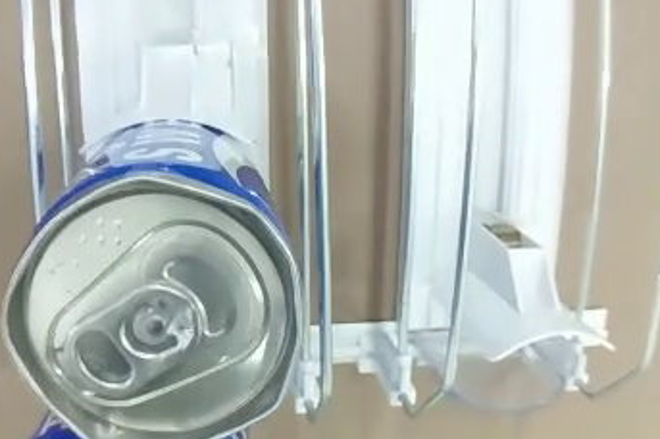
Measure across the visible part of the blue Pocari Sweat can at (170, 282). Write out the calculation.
Real span ≈ 5.1 cm
Opposite edges: (8, 348), (285, 237)
Apparent span = √((285 − 8)² + (348 − 237)²) = 298 px
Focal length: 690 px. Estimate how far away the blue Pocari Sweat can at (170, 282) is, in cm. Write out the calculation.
Distance = focal length × real span ÷ apparent span = 690 × 5.1 ÷ 298 = 11.8 cm
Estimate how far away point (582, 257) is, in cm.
26.9
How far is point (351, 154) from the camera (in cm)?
24.7
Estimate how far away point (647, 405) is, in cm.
30.1
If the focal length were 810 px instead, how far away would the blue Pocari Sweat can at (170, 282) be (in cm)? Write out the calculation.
Distance = focal length × real span ÷ apparent span = 810 × 5.1 ÷ 298 = 13.9 cm
